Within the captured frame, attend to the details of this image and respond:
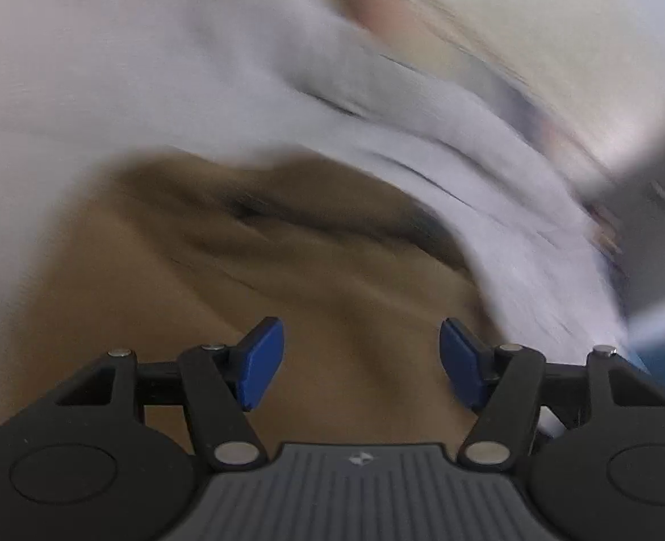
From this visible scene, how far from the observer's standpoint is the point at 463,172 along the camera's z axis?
732 millimetres

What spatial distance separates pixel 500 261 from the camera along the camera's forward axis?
776 mm

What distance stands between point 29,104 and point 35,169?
0.076 m

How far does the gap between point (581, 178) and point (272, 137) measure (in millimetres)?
1220

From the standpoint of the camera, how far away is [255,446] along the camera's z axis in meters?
0.068

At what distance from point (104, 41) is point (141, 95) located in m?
0.091

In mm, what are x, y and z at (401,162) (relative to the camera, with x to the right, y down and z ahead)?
(108, -168, 644)

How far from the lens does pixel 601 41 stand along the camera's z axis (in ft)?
2.733

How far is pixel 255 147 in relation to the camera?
49.4 cm

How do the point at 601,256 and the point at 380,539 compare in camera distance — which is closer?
the point at 380,539

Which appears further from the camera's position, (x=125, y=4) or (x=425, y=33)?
(x=425, y=33)

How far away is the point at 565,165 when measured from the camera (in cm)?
122.2

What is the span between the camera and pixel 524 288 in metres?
0.803

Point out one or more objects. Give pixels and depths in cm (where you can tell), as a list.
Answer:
- grey sheet [79,59]: 36.7 cm
- brown garment [262,269]

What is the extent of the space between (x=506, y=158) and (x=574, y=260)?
436 mm

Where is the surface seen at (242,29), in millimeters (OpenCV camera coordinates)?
(-125, -314, 490)

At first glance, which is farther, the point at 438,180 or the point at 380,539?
the point at 438,180

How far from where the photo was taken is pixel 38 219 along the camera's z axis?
29.3cm
